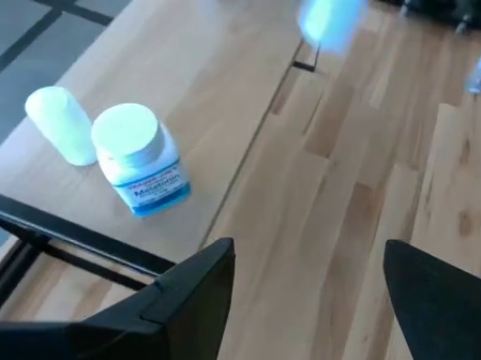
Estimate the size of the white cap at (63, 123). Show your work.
Physical span ≈ 6.7 cm
Edge pixels: (38, 90), (93, 161)
Span in pixels = √((93 − 38)² + (161 − 90)²) = 90 px
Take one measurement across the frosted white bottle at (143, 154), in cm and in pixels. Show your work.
Physical span ≈ 4.8 cm
Edge pixels: (105, 174), (173, 140)
Span in pixels = √((173 − 105)² + (174 − 140)²) = 76 px
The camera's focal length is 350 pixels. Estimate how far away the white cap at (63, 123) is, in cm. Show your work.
Distance = focal length × physical span / span in pixels = 350 × 6.7 / 90 = 26.1 cm
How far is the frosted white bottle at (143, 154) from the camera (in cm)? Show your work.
Distance = focal length × physical span / span in pixels = 350 × 4.8 / 76 = 22.1 cm
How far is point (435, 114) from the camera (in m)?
0.538
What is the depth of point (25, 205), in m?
0.238
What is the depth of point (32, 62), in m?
1.607
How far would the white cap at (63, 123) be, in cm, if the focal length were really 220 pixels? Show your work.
Distance = focal length × physical span / span in pixels = 220 × 6.7 / 90 = 16.4 cm
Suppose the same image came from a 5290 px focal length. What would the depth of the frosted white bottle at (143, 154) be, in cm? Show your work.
Distance = focal length × physical span / span in pixels = 5290 × 4.8 / 76 = 334.1 cm
